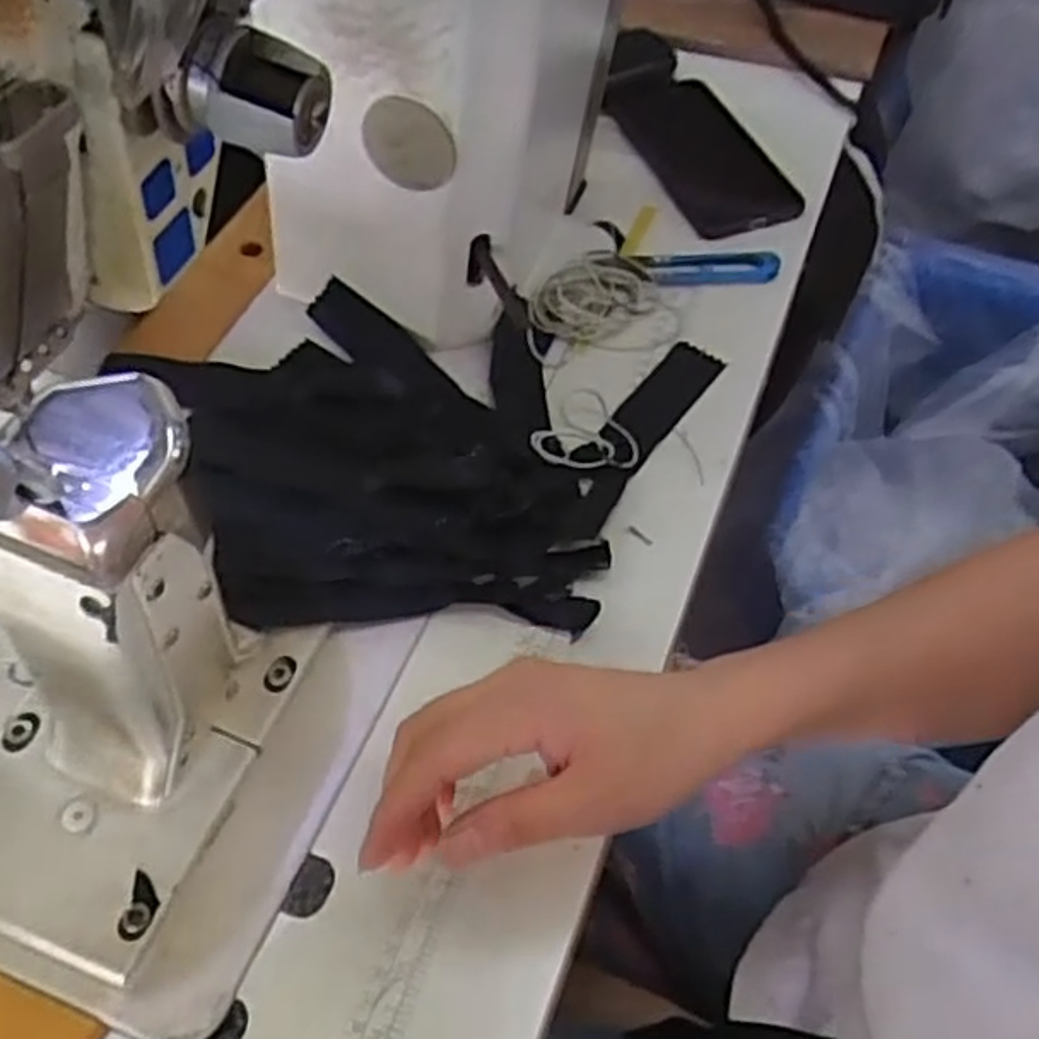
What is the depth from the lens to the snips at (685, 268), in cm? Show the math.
Edge pixels: (592, 262), (780, 263)
Actual size across the line of sight ≈ 12.1 cm
Size in the image = √((780 - 592)² + (263 - 262)²) = 188 px
Focal length ≈ 980 px
Depth = focal length × actual size / size in the image = 980 × 12.1 / 188 = 63.1 cm
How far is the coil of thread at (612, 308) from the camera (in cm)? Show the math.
Edge pixels: (528, 304), (679, 318)
Actual size across the line of sight ≈ 9.4 cm
Size in the image = √((679 - 528)² + (318 - 304)²) = 152 px
Depth = focal length × actual size / size in the image = 980 × 9.4 / 152 = 60.6 cm
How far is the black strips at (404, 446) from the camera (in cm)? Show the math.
Edge pixels: (101, 363), (723, 371)
Actual size across the line of sight ≈ 32.7 cm
Size in the image = √((723 - 101)² + (371 - 363)²) = 622 px
Depth = focal length × actual size / size in the image = 980 × 32.7 / 622 = 51.5 cm
